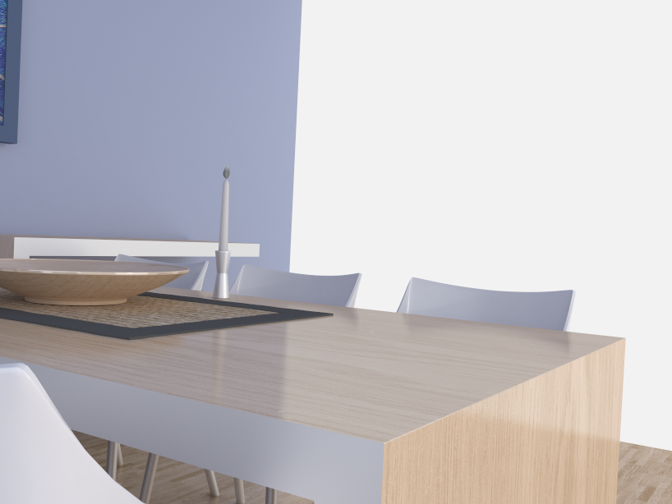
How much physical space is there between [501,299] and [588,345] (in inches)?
23.2

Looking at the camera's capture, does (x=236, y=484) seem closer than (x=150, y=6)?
Yes

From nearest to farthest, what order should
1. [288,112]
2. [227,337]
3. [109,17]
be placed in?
[227,337], [109,17], [288,112]

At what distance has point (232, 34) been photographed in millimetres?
3911

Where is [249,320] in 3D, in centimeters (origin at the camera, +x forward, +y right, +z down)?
(141, -17, 13)

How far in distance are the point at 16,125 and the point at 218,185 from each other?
125 centimetres

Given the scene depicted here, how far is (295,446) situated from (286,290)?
1597 mm

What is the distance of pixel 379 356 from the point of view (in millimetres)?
1085

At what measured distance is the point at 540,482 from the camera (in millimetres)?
1024

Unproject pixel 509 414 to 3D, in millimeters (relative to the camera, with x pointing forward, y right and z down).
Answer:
(900, 213, 199)

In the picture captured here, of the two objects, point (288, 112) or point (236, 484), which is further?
point (288, 112)

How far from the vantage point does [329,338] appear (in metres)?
1.25

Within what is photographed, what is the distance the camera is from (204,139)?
149 inches

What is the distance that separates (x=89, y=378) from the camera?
84cm

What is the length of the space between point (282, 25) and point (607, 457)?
3465 mm

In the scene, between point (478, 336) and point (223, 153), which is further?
point (223, 153)

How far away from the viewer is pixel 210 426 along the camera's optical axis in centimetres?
73

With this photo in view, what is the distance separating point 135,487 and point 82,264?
39.7 inches

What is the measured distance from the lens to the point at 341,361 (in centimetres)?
102

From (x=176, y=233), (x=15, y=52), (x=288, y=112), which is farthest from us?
(x=288, y=112)

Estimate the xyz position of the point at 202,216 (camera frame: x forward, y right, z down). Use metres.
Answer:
(3.79, -0.70, -0.19)

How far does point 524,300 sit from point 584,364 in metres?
0.68

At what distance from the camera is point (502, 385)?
2.99 ft
